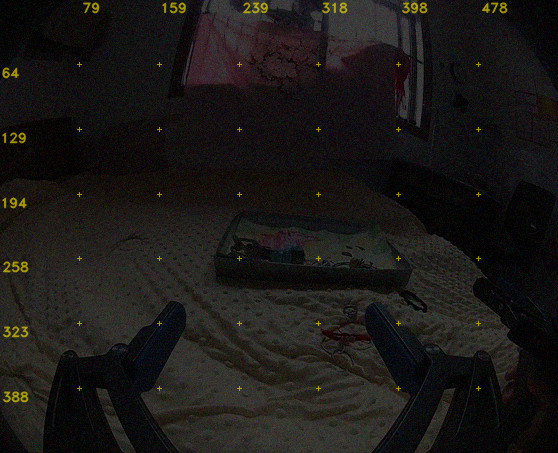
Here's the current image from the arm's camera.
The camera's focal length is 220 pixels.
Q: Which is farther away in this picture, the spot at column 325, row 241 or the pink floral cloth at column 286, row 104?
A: The pink floral cloth at column 286, row 104.
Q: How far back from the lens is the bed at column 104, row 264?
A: 29.0 centimeters.
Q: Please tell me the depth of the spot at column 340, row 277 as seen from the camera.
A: 31.8 centimeters.
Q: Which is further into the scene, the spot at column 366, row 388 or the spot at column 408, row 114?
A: The spot at column 408, row 114.
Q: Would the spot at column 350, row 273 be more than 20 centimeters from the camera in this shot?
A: Yes.
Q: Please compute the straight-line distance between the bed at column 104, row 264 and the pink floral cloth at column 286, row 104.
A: 115.3 centimeters.
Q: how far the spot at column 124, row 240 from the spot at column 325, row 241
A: 44.2 centimeters.
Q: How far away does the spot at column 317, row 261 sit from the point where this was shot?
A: 38.6 centimeters.
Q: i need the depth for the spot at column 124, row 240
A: 37.1 centimeters.
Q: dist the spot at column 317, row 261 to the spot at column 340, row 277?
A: 7.5 centimeters.
